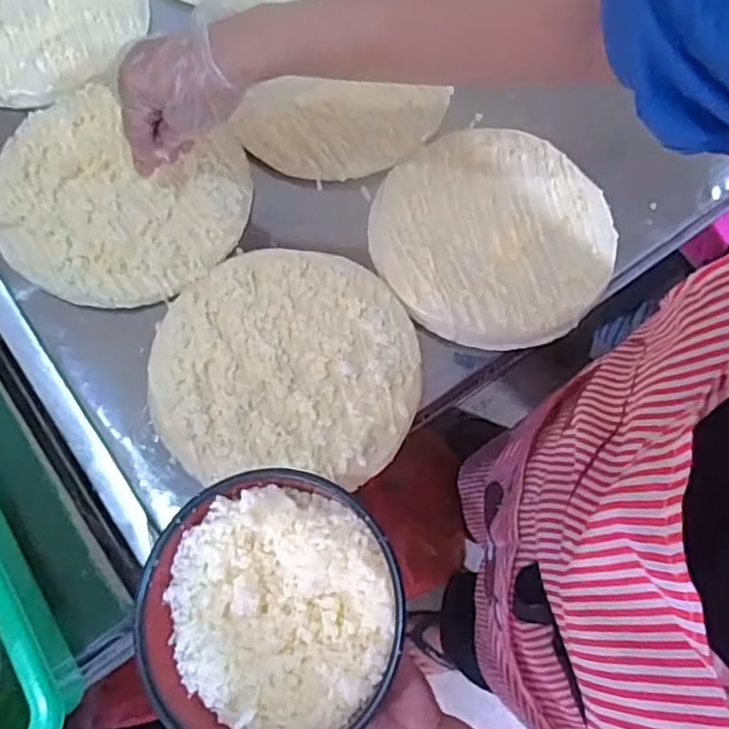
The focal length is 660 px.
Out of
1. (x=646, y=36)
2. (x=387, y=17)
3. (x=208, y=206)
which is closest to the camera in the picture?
(x=646, y=36)

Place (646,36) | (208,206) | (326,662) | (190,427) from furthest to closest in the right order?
(208,206) → (190,427) → (326,662) → (646,36)

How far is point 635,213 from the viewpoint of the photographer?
571 millimetres

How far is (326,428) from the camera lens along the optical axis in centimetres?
48.4

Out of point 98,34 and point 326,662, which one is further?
point 98,34

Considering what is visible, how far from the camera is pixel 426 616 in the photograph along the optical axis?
1182 mm

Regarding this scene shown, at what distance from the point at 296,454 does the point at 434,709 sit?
0.616 ft

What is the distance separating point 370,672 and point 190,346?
27.2cm

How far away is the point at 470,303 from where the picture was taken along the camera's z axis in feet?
1.684

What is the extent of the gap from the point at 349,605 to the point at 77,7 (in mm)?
567

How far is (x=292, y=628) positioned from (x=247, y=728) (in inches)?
2.06

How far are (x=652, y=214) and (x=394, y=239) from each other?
0.228 meters

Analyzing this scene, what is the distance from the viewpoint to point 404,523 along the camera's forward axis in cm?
103.4

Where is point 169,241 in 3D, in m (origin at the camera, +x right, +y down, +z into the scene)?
(-0.156, -0.099, 0.527)

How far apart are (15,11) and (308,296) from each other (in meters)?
0.374

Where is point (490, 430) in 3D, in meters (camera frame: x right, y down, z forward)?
(0.239, 0.124, 1.248)

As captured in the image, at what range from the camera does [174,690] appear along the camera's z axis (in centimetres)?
34.9

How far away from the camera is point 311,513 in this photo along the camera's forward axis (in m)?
0.363

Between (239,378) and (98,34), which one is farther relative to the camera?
(98,34)

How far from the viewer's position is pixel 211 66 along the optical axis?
405 mm

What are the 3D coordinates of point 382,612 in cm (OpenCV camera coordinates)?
(0.9, 12.8, 34.1)

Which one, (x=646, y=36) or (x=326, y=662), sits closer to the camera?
(x=646, y=36)

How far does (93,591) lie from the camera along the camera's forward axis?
1.699ft
